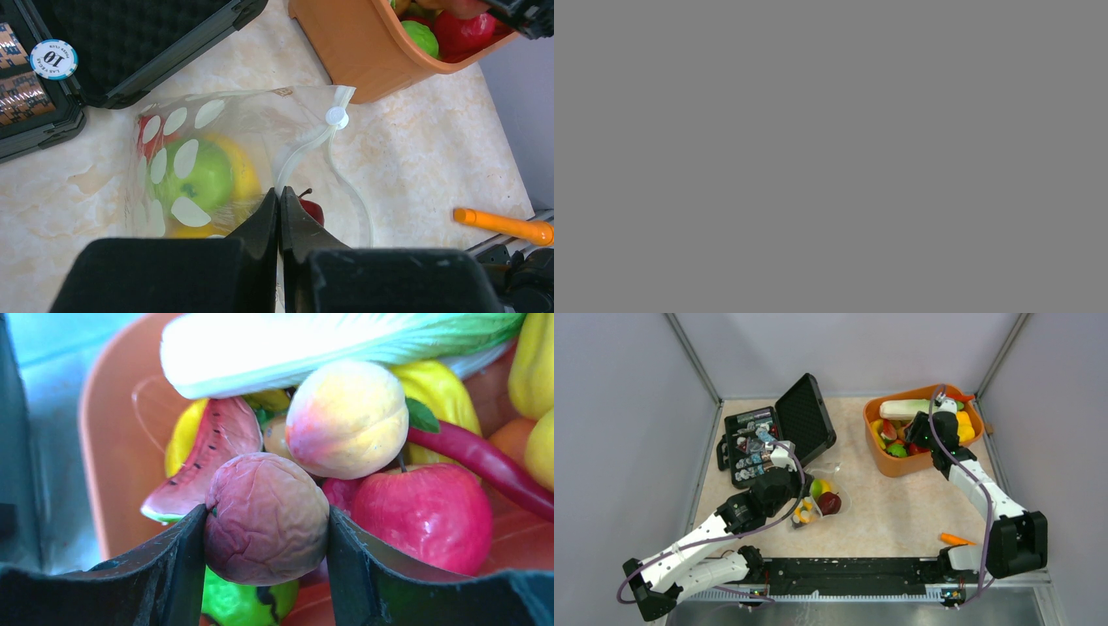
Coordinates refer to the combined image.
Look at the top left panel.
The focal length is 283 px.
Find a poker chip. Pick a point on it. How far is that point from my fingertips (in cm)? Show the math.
Where the fingertips would meet: at (281, 193), depth: about 14.9 cm
Poker chip: at (54, 58), depth: about 26.8 cm
Ahead = object depth - fingertip depth = 26.8 - 14.9 = 11.9 cm
Right of the fingertips: about -21.9 cm
Down from the fingertips: about -11.3 cm
Total distance = sqrt(ahead^2 + right^2 + down^2) = sqrt(11.9^2 + (-21.9)^2 + (-11.3)^2) = 27.4 cm
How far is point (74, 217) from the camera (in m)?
0.295
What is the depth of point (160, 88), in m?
0.360
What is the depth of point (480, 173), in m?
0.560
